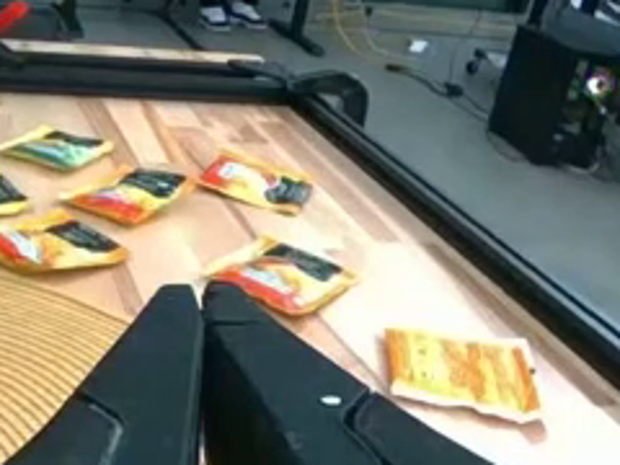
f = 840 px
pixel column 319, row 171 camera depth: 67.5 centimeters.
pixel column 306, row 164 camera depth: 68.1 centimeters.
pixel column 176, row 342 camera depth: 8.6 centimeters.
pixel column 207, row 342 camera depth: 9.0 centimeters.
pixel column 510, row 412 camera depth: 42.0 centimeters.
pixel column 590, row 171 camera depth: 356.5 centimeters.
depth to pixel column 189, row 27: 408.1 centimeters.
